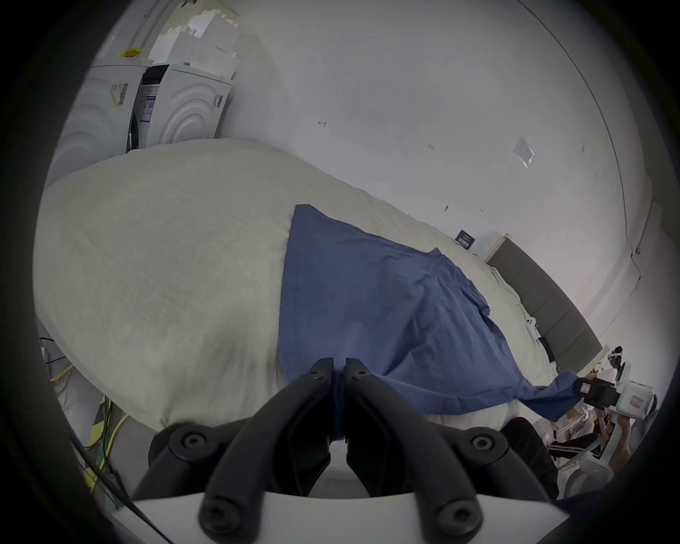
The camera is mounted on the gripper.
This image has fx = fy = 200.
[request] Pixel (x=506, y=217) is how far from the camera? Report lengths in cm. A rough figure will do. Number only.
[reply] 124
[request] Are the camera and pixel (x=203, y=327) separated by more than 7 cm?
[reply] Yes
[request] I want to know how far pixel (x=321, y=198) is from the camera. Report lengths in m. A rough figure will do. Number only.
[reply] 0.60
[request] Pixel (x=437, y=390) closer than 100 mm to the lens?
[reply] No
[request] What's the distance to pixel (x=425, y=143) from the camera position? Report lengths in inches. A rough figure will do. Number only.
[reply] 40
